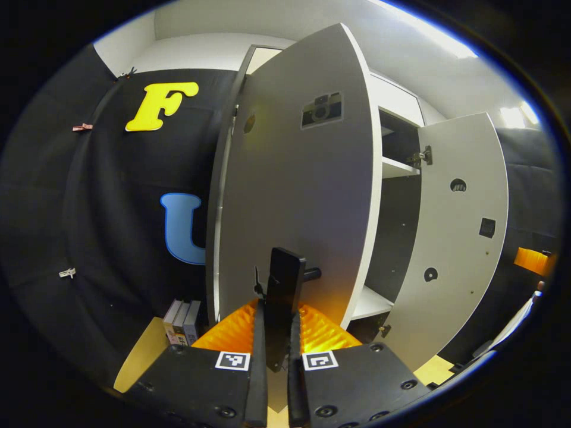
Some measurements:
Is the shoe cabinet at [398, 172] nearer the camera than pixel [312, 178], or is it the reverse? pixel [312, 178]
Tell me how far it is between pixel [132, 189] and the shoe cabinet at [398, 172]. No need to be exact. 0.84 metres
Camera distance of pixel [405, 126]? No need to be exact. 0.42 metres
